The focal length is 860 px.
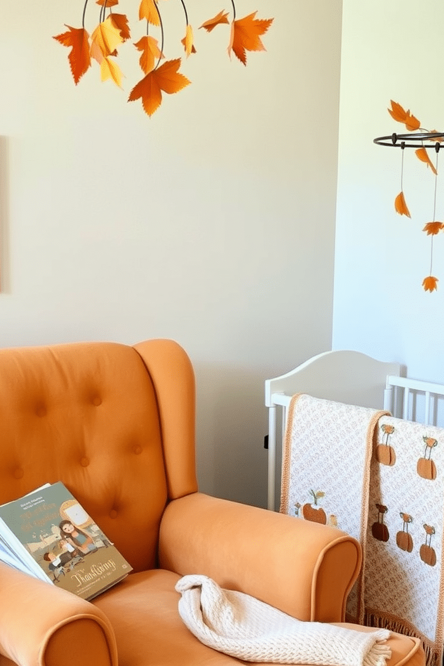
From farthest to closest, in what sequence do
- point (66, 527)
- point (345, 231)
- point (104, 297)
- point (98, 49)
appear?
point (345, 231), point (104, 297), point (66, 527), point (98, 49)

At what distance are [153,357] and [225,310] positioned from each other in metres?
0.56

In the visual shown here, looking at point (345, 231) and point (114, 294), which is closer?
point (114, 294)

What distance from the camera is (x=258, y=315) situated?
3061 millimetres

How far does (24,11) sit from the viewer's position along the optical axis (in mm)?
2444

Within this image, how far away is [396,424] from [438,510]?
0.80ft

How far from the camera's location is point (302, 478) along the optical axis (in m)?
2.51

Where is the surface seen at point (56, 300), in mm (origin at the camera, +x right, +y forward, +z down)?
(-500, 2591, -99)

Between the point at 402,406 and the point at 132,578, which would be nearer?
the point at 132,578

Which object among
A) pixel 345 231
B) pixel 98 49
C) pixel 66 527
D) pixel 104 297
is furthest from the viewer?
pixel 345 231

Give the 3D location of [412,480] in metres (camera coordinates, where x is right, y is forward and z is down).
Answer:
(0.50, 2.22, 0.38)

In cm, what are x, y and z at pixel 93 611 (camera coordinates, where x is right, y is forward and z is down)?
(-25, 161, 53)

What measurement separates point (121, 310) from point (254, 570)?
1008 mm

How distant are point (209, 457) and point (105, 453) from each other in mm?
703

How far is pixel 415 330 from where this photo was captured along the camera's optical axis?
298 cm

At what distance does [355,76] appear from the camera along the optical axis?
3.12 metres

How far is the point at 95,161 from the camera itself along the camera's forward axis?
2.63 meters

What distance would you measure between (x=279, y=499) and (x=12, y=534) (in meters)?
1.32

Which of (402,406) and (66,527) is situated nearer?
(66,527)

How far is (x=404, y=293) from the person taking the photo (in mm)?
3014

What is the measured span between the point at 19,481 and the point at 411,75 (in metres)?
1.84

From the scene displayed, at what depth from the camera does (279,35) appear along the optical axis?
2.99 metres

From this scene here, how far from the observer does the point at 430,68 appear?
284 cm
